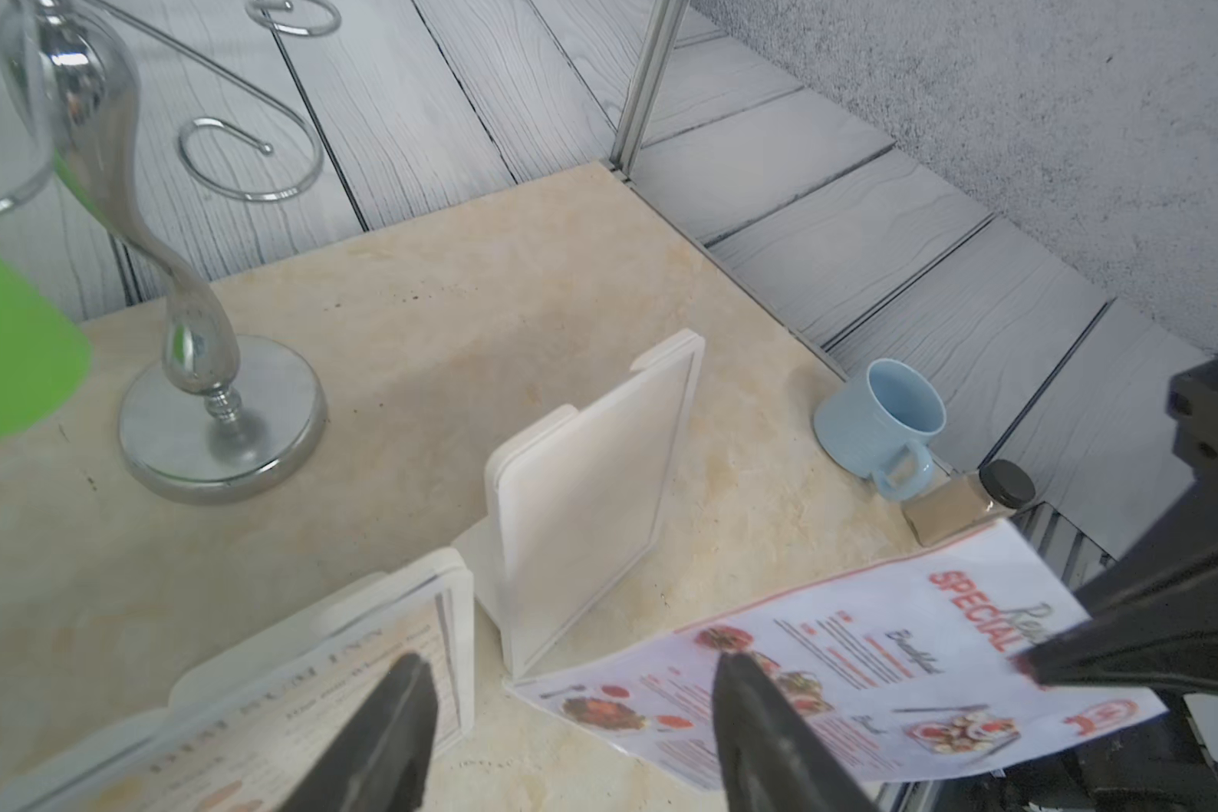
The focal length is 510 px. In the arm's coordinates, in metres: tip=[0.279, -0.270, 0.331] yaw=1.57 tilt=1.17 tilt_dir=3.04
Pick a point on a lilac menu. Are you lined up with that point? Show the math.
Lilac menu: pixel (832, 676)
Where the gripper would land if lowered straight down: (445, 785)
Offset right in the picture ≈ 0.110 m
Offset up in the picture ≈ 0.016 m
Picture right, in the arm's axes = (cos(yaw), sin(yaw)) = (cos(1.57), sin(1.57)) = (0.001, 1.000)
Picture up, in the arm's axes = (-sin(yaw), cos(yaw)) = (-1.000, 0.001)
Move = offset right * picture right + offset up * picture up = 0.110 * (0.001, 1.000) + 0.016 * (-1.000, 0.001) = (-0.016, 0.110) m
New position = tip + move = (0.279, -0.270) + (-0.016, 0.110) = (0.263, -0.160) m
Distance to move = sqrt((-0.016)^2 + 0.110^2) = 0.111 m
Lined up (within 0.02 m)? 0.111 >= 0.02, so no
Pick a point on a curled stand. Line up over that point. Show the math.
Curled stand: pixel (72, 91)
Where the gripper would land if lowered straight down: (445, 785)
Offset right in the picture ≈ -0.210 m
Offset up in the picture ≈ 0.215 m
Picture right, in the arm's axes = (cos(yaw), sin(yaw)) = (cos(1.57), sin(1.57)) = (0.001, 1.000)
Picture up, in the arm's axes = (-sin(yaw), cos(yaw)) = (-1.000, 0.001)
Move = offset right * picture right + offset up * picture up = -0.210 * (0.001, 1.000) + 0.215 * (-1.000, 0.001) = (-0.215, -0.210) m
New position = tip + move = (0.279, -0.270) + (-0.215, -0.210) = (0.064, -0.480) m
Distance to move = sqrt((-0.215)^2 + (-0.210)^2) = 0.301 m
Lined up before moving (within 0.02 m)? 0.301 >= 0.02, so no
